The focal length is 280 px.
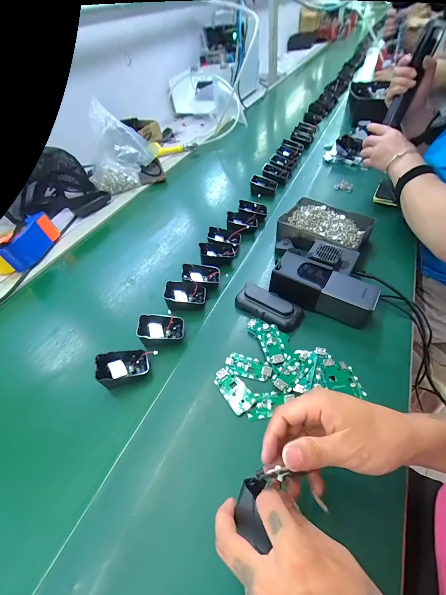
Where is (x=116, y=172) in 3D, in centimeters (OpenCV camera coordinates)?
(-30.8, -36.3, 81.1)

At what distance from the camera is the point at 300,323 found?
1.431 feet

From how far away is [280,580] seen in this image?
0.572ft

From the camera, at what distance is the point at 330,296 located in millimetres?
417

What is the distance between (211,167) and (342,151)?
0.477 metres

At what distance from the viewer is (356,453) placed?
0.739ft

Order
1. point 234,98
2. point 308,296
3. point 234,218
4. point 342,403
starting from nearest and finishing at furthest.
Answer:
1. point 342,403
2. point 308,296
3. point 234,218
4. point 234,98

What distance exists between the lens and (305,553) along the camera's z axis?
18.1cm

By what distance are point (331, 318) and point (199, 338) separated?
0.697 feet

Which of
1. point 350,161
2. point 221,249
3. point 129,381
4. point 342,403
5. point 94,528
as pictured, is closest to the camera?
point 342,403

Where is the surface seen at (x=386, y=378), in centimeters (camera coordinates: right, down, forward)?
(21.8, 10.8, 37.5)

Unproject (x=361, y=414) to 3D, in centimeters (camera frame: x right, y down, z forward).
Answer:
(12.0, 10.2, 24.3)

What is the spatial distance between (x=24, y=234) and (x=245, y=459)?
632 millimetres

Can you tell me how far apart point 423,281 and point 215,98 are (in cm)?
110.7

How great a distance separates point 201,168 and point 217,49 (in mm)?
781

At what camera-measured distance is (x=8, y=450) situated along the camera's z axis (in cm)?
54.9

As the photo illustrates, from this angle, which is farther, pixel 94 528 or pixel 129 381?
pixel 129 381

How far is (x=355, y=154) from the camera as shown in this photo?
31.21 inches

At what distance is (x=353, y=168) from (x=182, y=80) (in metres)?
0.937

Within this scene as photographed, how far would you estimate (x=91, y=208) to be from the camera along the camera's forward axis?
75.3 centimetres

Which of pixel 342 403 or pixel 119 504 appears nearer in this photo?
pixel 342 403

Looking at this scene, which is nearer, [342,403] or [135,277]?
[342,403]

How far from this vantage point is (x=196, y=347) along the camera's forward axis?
44.6 cm
